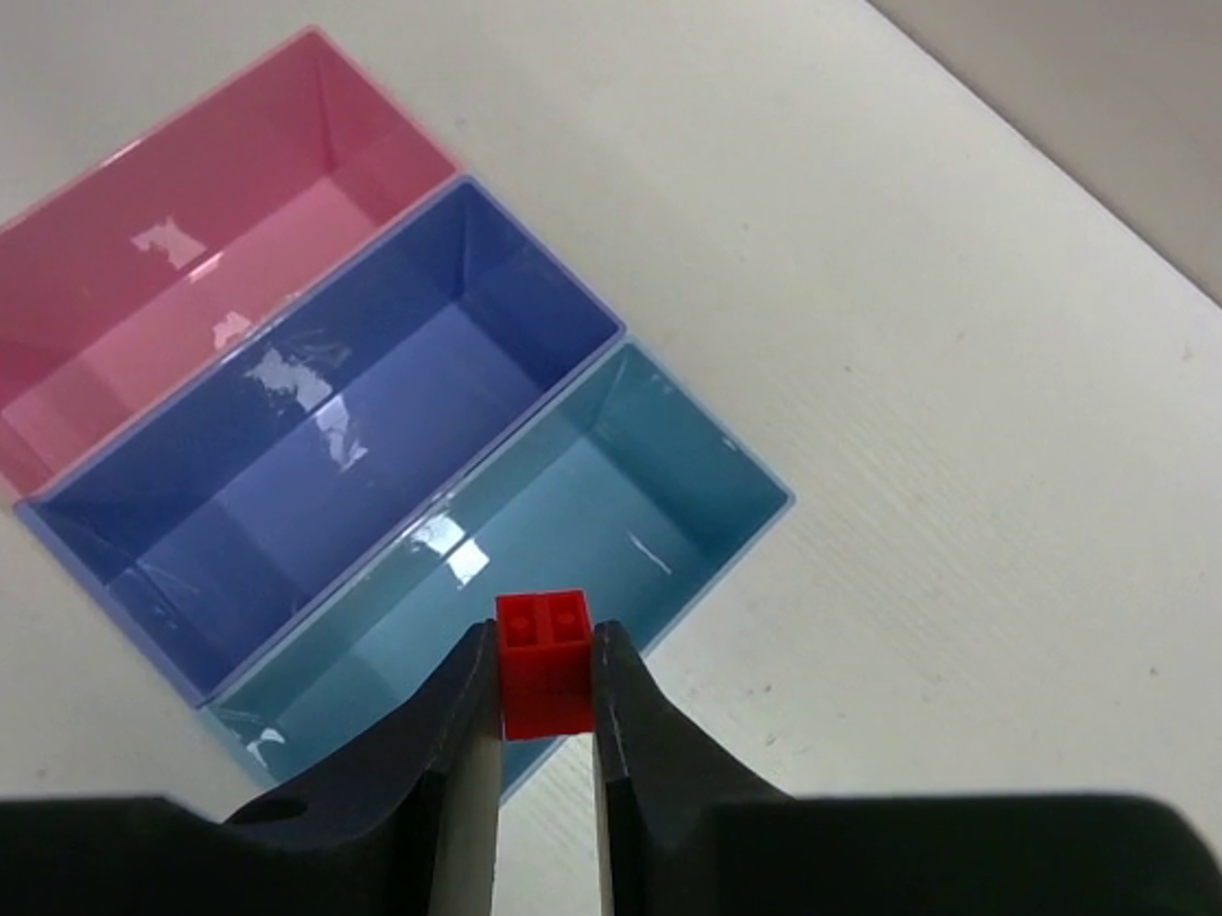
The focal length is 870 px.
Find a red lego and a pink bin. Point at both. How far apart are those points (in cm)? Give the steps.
Red lego: at (545, 628), depth ≈ 14.5 cm
Pink bin: at (68, 322), depth ≈ 29.7 cm
Offset in the image plane ≈ 19.3 cm
Depth offset = 29.7 - 14.5 = 15.2 cm
Distance = √(offset in the image plane² + depth offset²) = √(19.3² + 15.2²) = 24.6 cm
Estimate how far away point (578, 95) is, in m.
0.374
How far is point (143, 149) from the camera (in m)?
0.265
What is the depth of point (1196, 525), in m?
0.365
